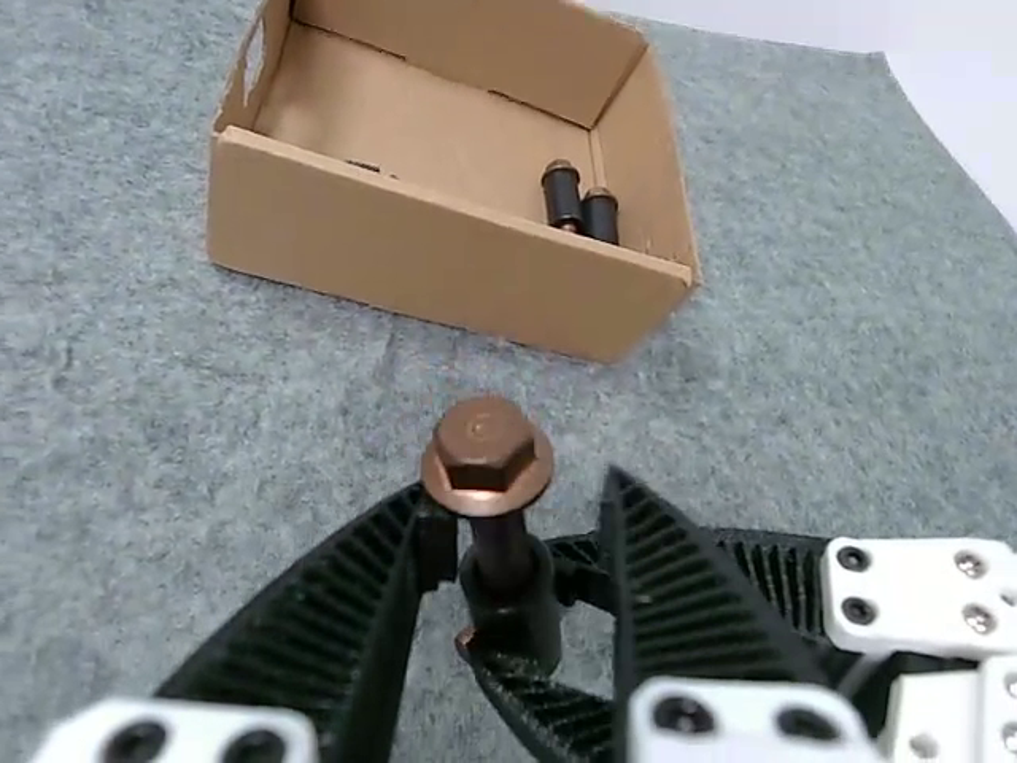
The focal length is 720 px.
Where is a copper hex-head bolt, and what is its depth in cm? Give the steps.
Pixel: (488, 450)
Edge pixels: (458, 514), (552, 454)
Apparent size = √((552 - 458)² + (514 - 454)²) = 112 px
Physical size ≈ 1.8 cm
Depth = focal length × physical size / apparent size = 720 × 1.8 / 112 = 11.6 cm
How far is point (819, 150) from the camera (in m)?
0.532
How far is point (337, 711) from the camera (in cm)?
7.9
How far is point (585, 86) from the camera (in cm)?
40.7
